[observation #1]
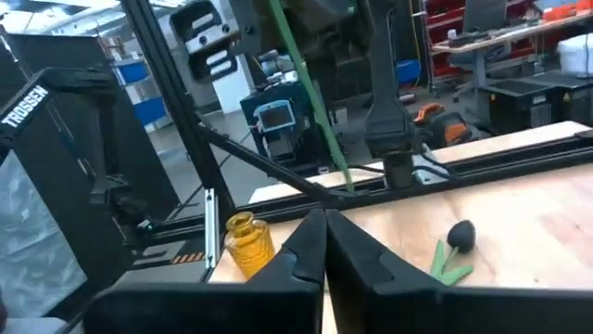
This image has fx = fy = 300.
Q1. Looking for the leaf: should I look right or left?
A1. Right.

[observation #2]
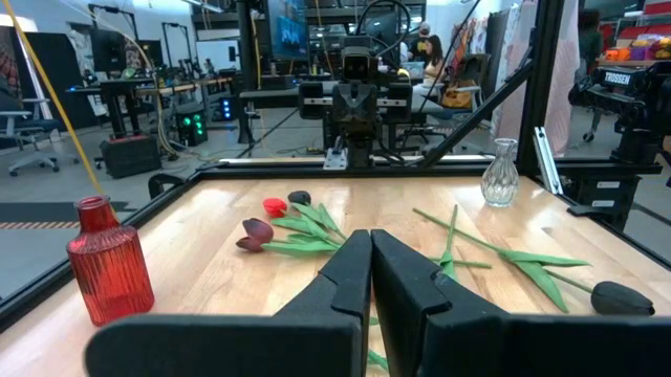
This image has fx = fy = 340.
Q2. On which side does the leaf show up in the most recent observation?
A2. Right.

